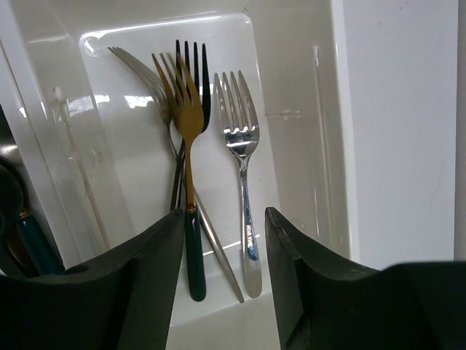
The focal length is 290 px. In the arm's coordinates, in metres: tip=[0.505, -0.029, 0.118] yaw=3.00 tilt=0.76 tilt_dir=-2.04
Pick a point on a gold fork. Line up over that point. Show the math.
Gold fork: pixel (186, 111)
Spot straight below the gripper: (198, 187)
Error right in the image ~ -0.009 m
Error up in the image ~ 0.056 m
Image right, in the arm's axes = (cos(yaw), sin(yaw)) = (cos(3.00), sin(3.00)) = (-0.990, 0.141)
Image up, in the arm's axes = (-sin(yaw), cos(yaw)) = (-0.141, -0.990)
Move = error right * image right + error up * image up = -0.009 * (-0.990, 0.141) + 0.056 * (-0.141, -0.990) = (0.001, -0.057) m
Target = tip + move = (0.505, -0.029) + (0.001, -0.057) = (0.506, -0.086) m
Length of the move = sqrt(0.001**2 + (-0.057)**2) = 0.057 m
Lined up already (within 0.02 m)? 0.057 >= 0.02, so no
